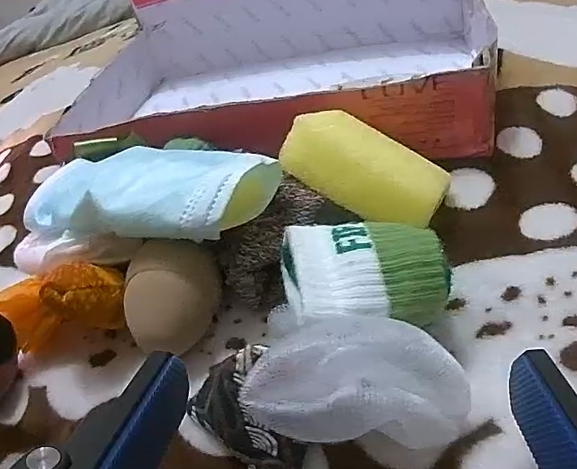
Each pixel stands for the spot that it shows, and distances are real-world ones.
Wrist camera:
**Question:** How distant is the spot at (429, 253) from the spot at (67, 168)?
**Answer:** ~17.5 centimeters

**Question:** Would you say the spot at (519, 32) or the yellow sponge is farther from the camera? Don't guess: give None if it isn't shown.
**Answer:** The spot at (519, 32)

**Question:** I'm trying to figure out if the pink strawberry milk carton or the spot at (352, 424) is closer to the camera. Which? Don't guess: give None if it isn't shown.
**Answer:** None

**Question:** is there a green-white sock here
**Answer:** Yes

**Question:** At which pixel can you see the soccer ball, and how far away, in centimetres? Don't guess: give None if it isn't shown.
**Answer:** None

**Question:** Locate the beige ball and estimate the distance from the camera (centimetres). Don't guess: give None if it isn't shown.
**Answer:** (174, 299), 18.5 centimeters

